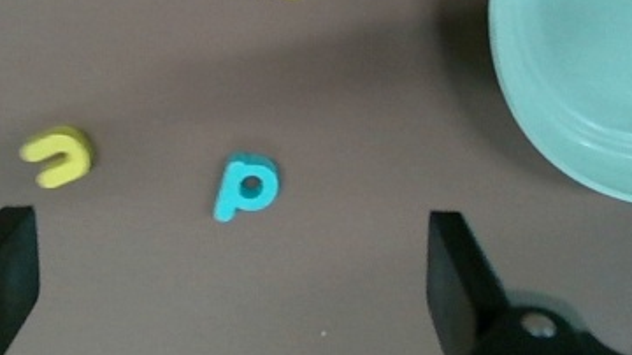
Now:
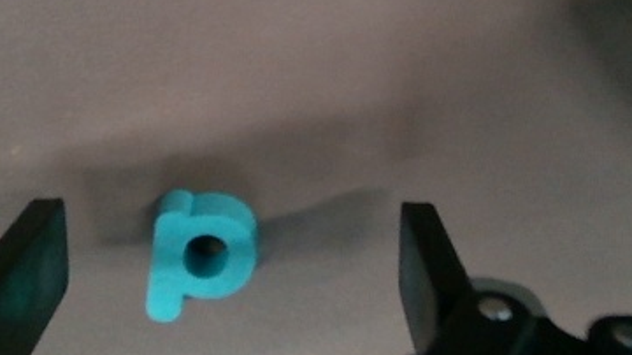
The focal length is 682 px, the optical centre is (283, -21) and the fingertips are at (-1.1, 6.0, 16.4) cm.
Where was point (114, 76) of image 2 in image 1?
[216, 89]
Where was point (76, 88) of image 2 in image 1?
[194, 94]
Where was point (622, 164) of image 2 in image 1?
[465, 157]
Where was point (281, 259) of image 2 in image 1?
[289, 192]
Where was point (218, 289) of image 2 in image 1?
[255, 205]
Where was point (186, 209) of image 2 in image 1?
[243, 161]
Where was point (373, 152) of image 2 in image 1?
[344, 141]
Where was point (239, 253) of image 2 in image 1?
[268, 187]
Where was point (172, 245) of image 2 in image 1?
[233, 179]
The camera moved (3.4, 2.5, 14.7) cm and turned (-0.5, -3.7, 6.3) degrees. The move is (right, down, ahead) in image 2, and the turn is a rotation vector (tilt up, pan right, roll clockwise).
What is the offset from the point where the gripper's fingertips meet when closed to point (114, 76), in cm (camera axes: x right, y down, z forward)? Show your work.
In image 1: (216, 89)
Lens distortion: small
With the camera's turn undone = (216, 89) rotated by (0.5, 3.7, -6.3) degrees = (272, 87)
Disparity in x = 272 - 114 = 158 px
Pixels from centre = 272 - 283 = -11 px
Depth = (focal length × move right - pixels from centre × move ahead) / disparity = (682 × 3.4 - (-11) × 14.7) / 158 = (2318.8 - (-161.7)) / 158 = 2480.5 / 158 = 15.7 cm
Right of the camera = (x - centre x) × depth / focal length = (114 - 283) × 15.7 / 682 = -3.9 cm
Down from the camera = (y - centre y) × depth / focal length = (76 - (-21)) × 15.7 / 682 = 2.2 cm
From the fingertips = (right, down, depth) - fingertips = (-3.9, 2.2, 15.7) - (-1.1, 6.0, 16.4) = (-2.8, -3.8, -0.7) cm
If I closed now, would that point be between the fingertips? no
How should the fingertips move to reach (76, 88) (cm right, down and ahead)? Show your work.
In image 1: (194, 94)
Lens distortion: small
With the camera's turn undone = (194, 94) rotated by (0.5, 3.7, -6.3) degrees = (251, 94)
Disparity in x = 251 - 76 = 175 px
Pixels from centre = 251 - 283 = -32 px
Depth = (focal length × move right - pixels from centre × move ahead) / disparity = (682 × 3.4 - (-32) × 14.7) / 175 = (2318.8 - (-470.4)) / 175 = 2789.2 / 175 = 15.9 cm
Right of the camera = (x - centre x) × depth / focal length = (76 - 283) × 15.9 / 682 = -4.8 cm
Down from the camera = (y - centre y) × depth / focal length = (88 - (-21)) × 15.9 / 682 = 2.5 cm
From the fingertips = (right, down, depth) - fingertips = (-4.8, 2.5, 15.9) - (-1.1, 6.0, 16.4) = (-3.7, -3.5, -0.5) cm
If I closed now, would that point be between the fingertips? no
